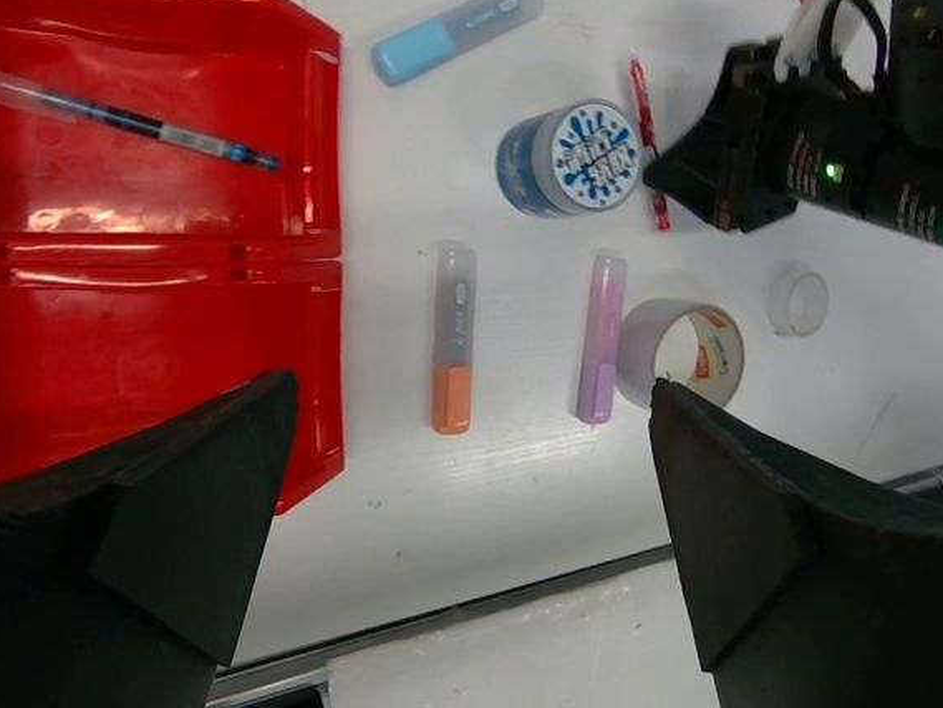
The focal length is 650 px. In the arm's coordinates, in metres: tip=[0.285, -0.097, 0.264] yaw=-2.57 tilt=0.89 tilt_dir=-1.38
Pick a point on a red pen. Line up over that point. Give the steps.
Red pen: at (658, 203)
Going straight down, the gripper lands at: (318, 318)
Gap right in the picture ~ 0.244 m
Gap up in the picture ~ 0.075 m
Picture right, in the arm's axes = (cos(yaw), sin(yaw)) = (cos(-2.57), sin(-2.57)) = (-0.841, -0.541)
Picture up, in the arm's axes = (-sin(yaw), cos(yaw)) = (0.541, -0.841)
Move = gap right * picture right + gap up * picture up = 0.244 * (-0.841, -0.541) + 0.075 * (0.541, -0.841) = (-0.165, -0.195) m
Goal = tip + move = (0.285, -0.097) + (-0.165, -0.195) = (0.120, -0.292) m
Length of the move = sqrt((-0.165)**2 + (-0.195)**2) = 0.255 m
Lined up before moving (within 0.02 m)? 0.255 >= 0.02, so no
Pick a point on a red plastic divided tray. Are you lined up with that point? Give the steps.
Red plastic divided tray: at (143, 272)
Going straight down, the gripper lands at: (318, 318)
Gap right in the picture ~ -0.079 m
Gap up in the picture ~ 0.025 m
Picture right, in the arm's axes = (cos(yaw), sin(yaw)) = (cos(-2.57), sin(-2.57)) = (-0.841, -0.541)
Picture up, in the arm's axes = (-sin(yaw), cos(yaw)) = (0.541, -0.841)
Move = gap right * picture right + gap up * picture up = -0.079 * (-0.841, -0.541) + 0.025 * (0.541, -0.841) = (0.080, 0.022) m
Goal = tip + move = (0.285, -0.097) + (0.080, 0.022) = (0.365, -0.075) m
Length of the move = sqrt(0.080**2 + 0.022**2) = 0.083 m
Lined up (within 0.02 m)? 0.083 >= 0.02, so no
